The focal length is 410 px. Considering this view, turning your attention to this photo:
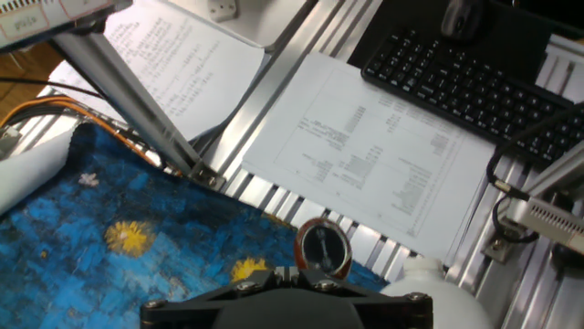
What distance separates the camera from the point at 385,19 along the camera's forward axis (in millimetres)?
659

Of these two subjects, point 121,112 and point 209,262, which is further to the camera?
point 209,262

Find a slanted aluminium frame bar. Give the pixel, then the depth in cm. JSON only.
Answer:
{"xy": [137, 100], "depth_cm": 38.9}

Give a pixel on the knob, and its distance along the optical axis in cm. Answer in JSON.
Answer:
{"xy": [321, 249], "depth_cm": 27.8}

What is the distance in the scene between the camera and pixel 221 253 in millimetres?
534

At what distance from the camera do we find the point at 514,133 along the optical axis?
0.55 metres

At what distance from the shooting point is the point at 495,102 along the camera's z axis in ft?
1.85

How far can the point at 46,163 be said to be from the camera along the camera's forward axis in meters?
0.57

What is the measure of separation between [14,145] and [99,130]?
14.3cm

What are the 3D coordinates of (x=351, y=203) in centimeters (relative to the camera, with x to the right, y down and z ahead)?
(7.6, 5.7, 54.6)

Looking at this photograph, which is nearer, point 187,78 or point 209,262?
point 209,262

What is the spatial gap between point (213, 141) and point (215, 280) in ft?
0.65

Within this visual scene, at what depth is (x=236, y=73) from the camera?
2.107 feet

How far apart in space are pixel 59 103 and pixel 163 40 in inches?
7.40

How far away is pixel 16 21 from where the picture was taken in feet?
0.70

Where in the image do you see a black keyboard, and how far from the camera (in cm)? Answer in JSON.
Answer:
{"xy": [465, 82], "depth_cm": 57.9}

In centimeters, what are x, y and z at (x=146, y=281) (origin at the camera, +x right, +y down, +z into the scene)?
(-18.9, 15.3, 52.7)

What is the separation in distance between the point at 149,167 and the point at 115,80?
0.26 m

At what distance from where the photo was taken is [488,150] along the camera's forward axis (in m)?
0.56

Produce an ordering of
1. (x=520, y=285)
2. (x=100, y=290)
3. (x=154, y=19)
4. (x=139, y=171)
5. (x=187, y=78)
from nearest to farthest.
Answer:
1. (x=520, y=285)
2. (x=100, y=290)
3. (x=139, y=171)
4. (x=187, y=78)
5. (x=154, y=19)
